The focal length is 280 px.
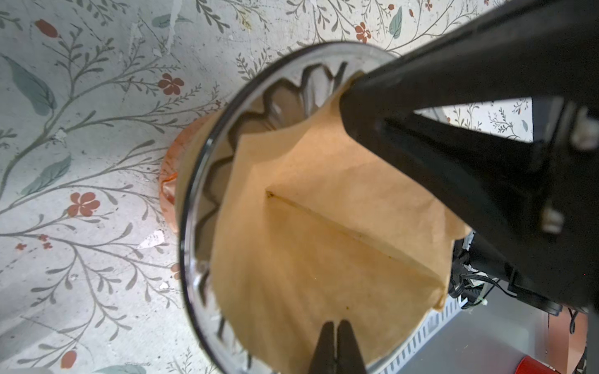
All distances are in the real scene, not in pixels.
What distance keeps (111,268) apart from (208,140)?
17.6cm

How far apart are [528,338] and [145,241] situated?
75.0 centimetres

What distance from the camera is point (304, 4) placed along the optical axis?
23.7cm

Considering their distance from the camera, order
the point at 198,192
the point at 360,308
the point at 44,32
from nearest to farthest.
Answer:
1. the point at 198,192
2. the point at 360,308
3. the point at 44,32

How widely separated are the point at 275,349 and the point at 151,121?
16.7 cm

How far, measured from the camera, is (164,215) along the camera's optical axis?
0.21 metres

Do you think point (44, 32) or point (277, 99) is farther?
point (44, 32)

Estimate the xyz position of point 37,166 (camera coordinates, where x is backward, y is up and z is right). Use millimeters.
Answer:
(-179, 11, -147)

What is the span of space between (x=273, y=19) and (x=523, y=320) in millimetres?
696

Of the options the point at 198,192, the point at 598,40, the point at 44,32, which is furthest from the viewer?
the point at 44,32

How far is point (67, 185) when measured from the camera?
0.19 metres

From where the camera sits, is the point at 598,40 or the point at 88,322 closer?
the point at 598,40

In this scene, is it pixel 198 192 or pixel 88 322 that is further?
pixel 88 322

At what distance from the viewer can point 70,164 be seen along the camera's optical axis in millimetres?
186

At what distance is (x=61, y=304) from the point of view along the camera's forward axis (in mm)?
193

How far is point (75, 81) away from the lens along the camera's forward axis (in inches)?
7.13

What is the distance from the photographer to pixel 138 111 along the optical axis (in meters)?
0.20

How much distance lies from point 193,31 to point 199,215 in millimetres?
177

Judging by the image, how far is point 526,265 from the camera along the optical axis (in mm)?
65

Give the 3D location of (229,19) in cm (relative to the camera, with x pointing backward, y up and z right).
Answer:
(-21.3, 11.7, -5.0)

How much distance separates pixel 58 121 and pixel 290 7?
17.5cm

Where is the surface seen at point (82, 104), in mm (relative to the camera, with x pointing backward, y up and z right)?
(-184, 46, -127)

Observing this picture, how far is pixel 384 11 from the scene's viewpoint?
0.28 m
